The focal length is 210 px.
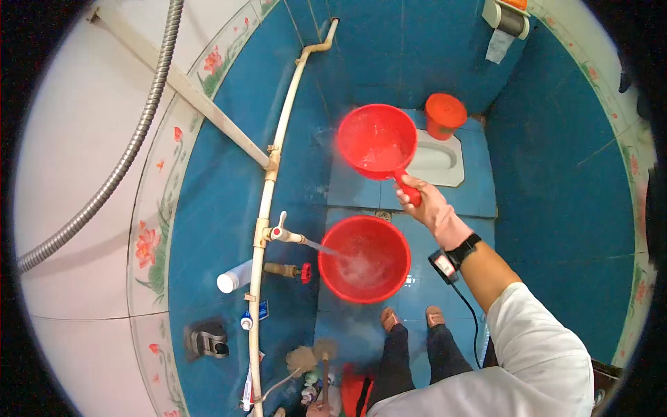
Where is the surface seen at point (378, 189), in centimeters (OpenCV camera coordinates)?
(22.6, -15.8, 119.6)

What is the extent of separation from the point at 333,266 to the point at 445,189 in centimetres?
78.9

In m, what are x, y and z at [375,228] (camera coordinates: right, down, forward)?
(0.146, 0.043, 0.857)

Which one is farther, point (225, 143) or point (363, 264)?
point (363, 264)

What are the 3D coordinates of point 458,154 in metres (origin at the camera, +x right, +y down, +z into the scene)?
(0.737, -0.392, 1.125)

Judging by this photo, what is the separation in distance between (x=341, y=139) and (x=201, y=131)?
0.36 metres

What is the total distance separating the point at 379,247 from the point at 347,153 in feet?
1.74

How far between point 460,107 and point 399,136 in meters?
0.71

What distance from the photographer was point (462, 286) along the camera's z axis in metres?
0.33

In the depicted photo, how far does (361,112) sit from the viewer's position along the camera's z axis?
1.761ft

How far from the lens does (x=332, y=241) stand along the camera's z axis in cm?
85.2

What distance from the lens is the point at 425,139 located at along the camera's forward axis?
1212 mm

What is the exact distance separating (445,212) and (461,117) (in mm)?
894

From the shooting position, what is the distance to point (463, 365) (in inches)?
24.15

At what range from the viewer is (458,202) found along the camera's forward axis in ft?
3.61

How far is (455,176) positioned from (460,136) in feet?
0.95

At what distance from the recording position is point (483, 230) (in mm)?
1032

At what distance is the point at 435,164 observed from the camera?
1.18 meters

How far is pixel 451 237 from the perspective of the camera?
0.35 m
